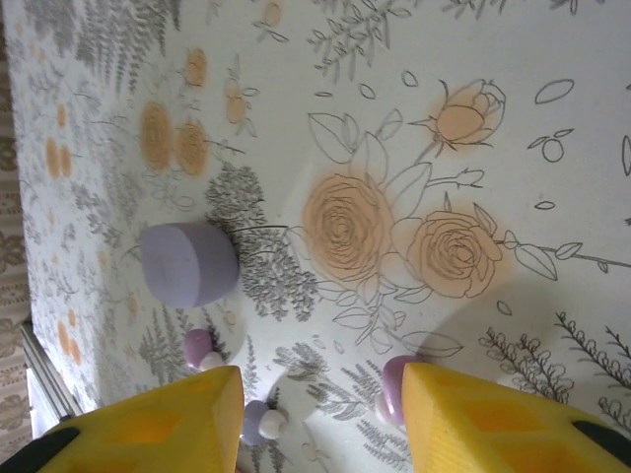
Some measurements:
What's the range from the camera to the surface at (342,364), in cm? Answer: 15.0 centimeters
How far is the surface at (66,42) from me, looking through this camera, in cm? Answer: 30.4 centimeters
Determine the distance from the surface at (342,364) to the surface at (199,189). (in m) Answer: 0.116 meters
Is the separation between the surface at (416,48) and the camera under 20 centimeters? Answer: yes
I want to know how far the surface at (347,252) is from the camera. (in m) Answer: 0.141 meters
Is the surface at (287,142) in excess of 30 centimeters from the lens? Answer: no
